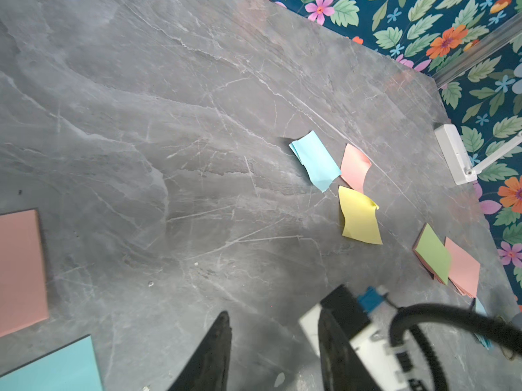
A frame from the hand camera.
**Which half of the frame is the worse place to drop a tool that must not touch the pink page at pixel 20,266, right or left?
Options: left | right**
left

**Tallying items from right to left across the image, does the pink page at pixel 20,266 get tallied before the blue page at pixel 309,150?
Options: yes | no**
no

**Would the camera flash's light be weaker by the time it reached the pink page at pixel 20,266 than at the blue page at pixel 309,150?
Options: yes | no**
no

